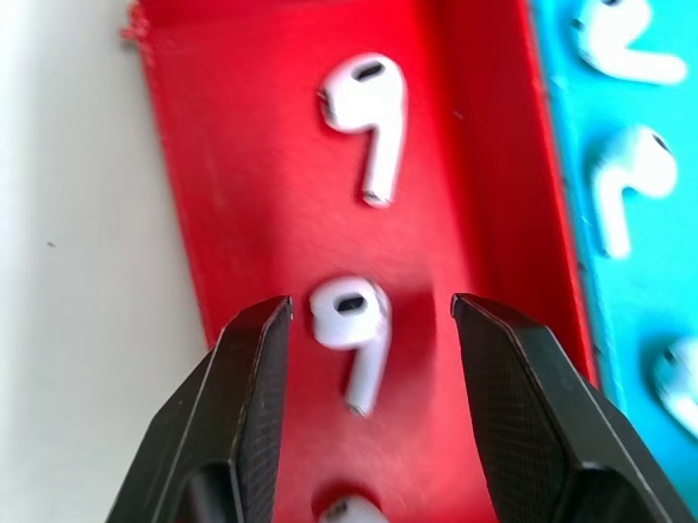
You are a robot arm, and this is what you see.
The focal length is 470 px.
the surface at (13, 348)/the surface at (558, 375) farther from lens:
surface at (13, 348)
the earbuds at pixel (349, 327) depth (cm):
10.7
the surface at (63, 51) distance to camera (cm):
11.2
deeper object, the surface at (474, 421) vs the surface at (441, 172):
surface at (441, 172)
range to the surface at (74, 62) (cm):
11.2
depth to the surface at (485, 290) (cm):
12.3
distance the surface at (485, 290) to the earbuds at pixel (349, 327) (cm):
3.9
